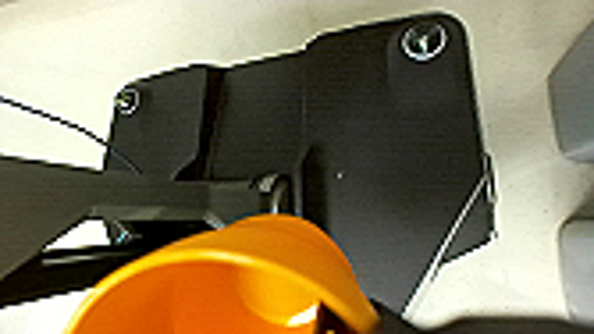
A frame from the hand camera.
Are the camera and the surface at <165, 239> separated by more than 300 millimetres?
yes
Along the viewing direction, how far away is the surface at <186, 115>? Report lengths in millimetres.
~579 millimetres
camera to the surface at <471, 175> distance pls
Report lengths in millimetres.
~383 millimetres
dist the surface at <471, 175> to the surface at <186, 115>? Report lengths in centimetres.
~46 centimetres
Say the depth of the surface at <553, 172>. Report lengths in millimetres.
~604 millimetres
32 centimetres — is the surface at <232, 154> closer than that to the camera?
no
